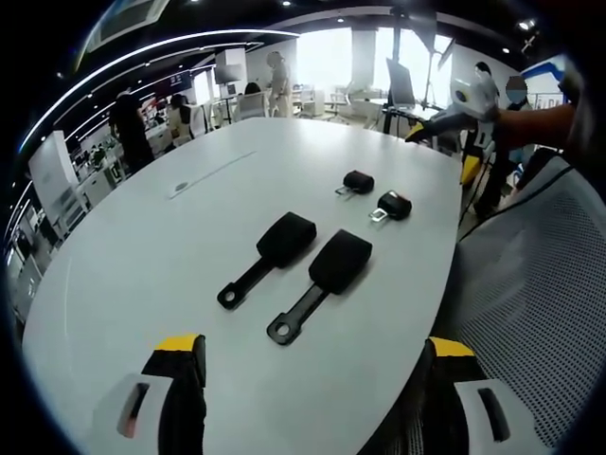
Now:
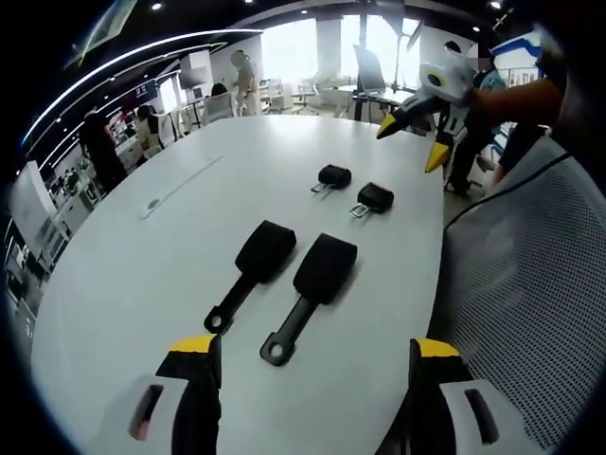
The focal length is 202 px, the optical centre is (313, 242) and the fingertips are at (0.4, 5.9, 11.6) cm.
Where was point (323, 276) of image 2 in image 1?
[337, 268]
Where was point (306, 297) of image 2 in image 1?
[318, 285]
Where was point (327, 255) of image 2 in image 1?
[343, 249]
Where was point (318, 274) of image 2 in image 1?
[333, 266]
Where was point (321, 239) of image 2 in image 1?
[339, 234]
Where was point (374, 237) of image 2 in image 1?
[390, 241]
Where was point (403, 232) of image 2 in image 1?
[418, 239]
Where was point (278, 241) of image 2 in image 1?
[300, 231]
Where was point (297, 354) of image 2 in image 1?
[303, 337]
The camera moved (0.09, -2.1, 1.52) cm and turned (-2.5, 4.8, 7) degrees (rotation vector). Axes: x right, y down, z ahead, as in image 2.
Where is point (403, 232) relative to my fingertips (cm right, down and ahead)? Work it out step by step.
Same point in image 1: (418, 239)
Lens distortion: too large to triangulate
Depth by eye ~ 27.6 cm
Right of the camera ~ 13.4 cm
Down from the camera ~ -1.5 cm
From the fingertips = (right, down, depth) - fingertips = (13.4, -1.5, 27.6) - (0.4, 5.9, 11.6) = (13.0, -7.4, 16.0) cm
Between the fingers? no
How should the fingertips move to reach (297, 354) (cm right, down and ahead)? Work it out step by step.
Same point in image 1: (303, 337)
Lens distortion: too large to triangulate
Depth by eye ~ 17.7 cm
Right of the camera ~ -1.5 cm
Down from the camera ~ 11.1 cm
From the fingertips = (right, down, depth) - fingertips = (-1.5, 11.1, 17.7) - (0.4, 5.9, 11.6) = (-1.9, 5.2, 6.1) cm
Between the fingers? no
